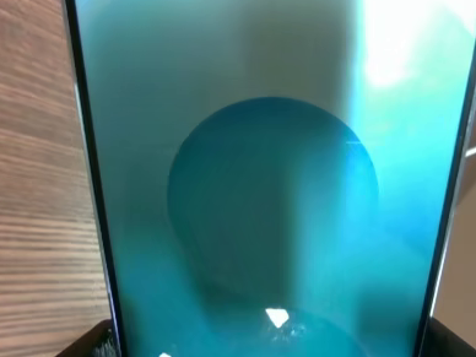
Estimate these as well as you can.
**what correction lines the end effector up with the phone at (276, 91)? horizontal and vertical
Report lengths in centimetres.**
0.2 cm right / 5.8 cm up

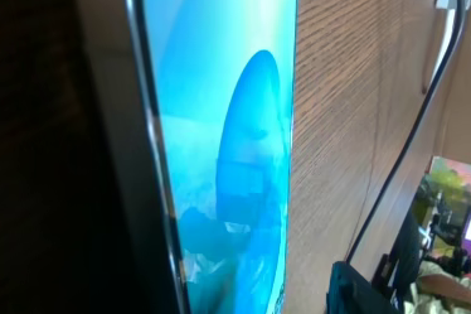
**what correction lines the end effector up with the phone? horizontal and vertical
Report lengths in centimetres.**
0.8 cm left / 5.0 cm up

